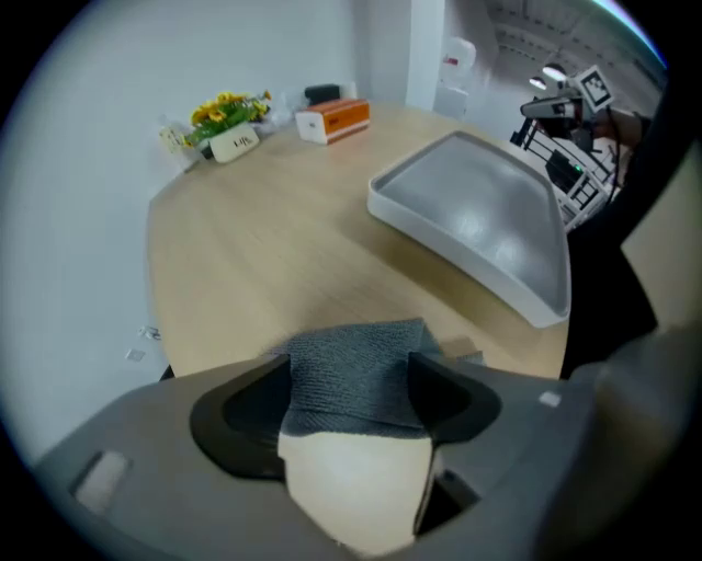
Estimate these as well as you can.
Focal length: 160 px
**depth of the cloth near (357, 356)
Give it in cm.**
10.2

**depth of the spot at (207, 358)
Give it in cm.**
11.6

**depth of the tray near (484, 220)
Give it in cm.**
16.2

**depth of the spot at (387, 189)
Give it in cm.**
18.5

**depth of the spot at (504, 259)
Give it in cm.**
13.8

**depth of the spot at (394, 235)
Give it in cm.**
16.9

